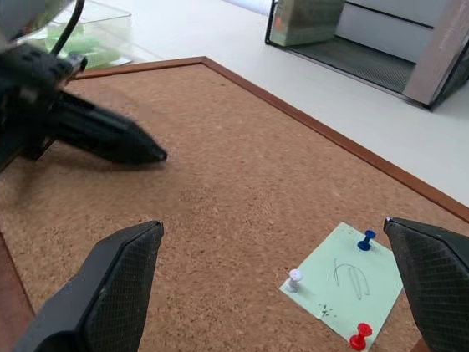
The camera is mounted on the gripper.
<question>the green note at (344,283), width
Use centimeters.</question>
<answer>5.0</answer>
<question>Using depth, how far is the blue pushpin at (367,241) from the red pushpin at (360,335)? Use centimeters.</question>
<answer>6.5</answer>
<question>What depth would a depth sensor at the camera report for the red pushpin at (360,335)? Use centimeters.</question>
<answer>14.6</answer>
